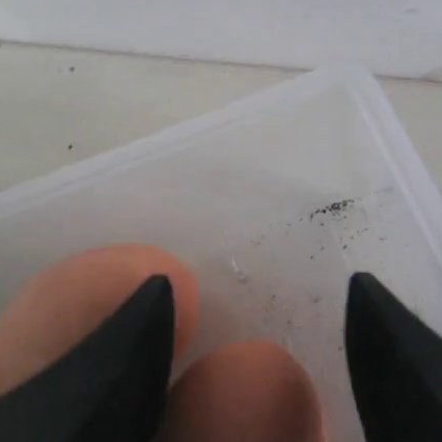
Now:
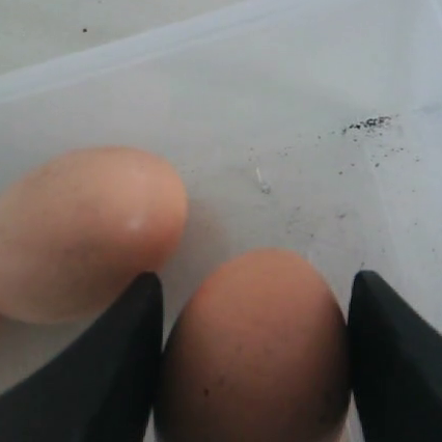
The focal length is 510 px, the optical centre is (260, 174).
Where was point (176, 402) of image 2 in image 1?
moved
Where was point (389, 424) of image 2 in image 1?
on the gripper
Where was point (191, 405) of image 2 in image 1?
out of view
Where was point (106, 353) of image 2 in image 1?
on the gripper
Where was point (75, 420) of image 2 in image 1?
on the gripper
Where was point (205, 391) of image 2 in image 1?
out of view
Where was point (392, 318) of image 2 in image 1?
on the gripper
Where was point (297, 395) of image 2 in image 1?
out of view
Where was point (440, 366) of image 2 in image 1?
on the gripper
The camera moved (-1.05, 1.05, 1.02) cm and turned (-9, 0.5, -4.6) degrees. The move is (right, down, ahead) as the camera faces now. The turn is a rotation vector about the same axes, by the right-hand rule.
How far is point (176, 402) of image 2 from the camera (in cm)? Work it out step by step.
Same point in image 1: it moved, so can't triangulate
Depth ≈ 9.2 cm
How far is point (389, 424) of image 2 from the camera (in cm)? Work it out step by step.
Same point in image 1: it moves with the camera, so can't triangulate
Depth ≈ 9.3 cm
